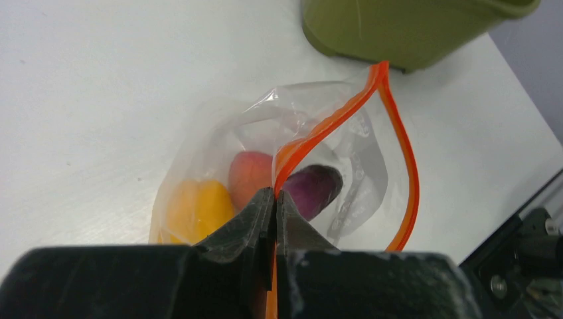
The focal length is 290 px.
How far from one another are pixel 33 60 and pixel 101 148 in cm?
12.3

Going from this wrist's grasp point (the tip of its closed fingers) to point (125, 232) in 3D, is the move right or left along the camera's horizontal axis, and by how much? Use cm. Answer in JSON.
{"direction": "left", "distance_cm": 16.1}

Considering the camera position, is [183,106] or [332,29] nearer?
[183,106]

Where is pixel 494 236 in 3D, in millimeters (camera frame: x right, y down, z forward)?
(326, 115, 444)

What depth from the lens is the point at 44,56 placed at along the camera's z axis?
31.6 cm

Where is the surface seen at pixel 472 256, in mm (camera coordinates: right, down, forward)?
(277, 138, 422)

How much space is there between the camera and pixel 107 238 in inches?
11.42

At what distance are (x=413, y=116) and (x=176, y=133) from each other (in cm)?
35.9

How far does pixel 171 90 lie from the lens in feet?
1.150

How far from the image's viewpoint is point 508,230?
17.85 inches

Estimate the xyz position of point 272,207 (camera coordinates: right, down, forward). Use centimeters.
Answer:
(-0.5, 1.8, 12.0)

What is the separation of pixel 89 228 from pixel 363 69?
41.9 cm

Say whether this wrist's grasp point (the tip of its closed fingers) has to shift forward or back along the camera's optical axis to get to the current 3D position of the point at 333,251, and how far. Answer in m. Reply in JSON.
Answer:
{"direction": "back", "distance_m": 0.115}

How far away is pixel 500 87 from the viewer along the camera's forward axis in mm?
549

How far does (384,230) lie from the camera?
390mm

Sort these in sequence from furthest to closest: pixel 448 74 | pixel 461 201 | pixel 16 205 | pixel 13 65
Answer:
pixel 448 74 > pixel 461 201 > pixel 13 65 > pixel 16 205

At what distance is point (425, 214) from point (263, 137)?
26.1 cm

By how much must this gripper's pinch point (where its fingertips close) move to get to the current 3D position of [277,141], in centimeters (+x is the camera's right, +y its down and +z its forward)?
(-0.6, -4.4, 22.3)

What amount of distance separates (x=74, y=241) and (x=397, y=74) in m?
0.491

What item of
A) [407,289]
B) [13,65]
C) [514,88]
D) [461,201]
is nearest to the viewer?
[407,289]

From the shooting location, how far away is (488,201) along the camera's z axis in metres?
0.462

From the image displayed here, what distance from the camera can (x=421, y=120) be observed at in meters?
0.463

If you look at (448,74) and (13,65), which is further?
(448,74)

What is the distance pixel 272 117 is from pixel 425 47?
23.4 cm

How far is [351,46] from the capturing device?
406 millimetres

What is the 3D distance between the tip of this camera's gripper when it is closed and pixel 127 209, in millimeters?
225

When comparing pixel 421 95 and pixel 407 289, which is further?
pixel 421 95
